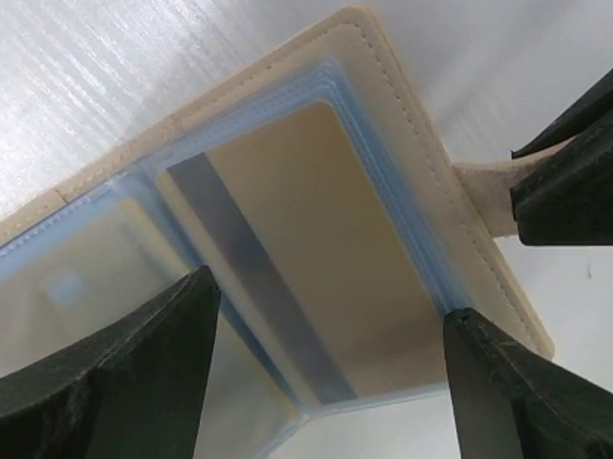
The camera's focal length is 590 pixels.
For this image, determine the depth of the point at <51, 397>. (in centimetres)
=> Roughly 8.0 cm
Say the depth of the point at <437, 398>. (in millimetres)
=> Roughly 205 mm
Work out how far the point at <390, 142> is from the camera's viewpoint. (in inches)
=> Roughly 5.0 in
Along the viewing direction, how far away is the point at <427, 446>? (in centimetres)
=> Roughly 20.7 cm
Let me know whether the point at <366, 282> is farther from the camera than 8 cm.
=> Yes
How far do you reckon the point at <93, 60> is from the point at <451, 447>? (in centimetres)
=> Roughly 17.4 cm
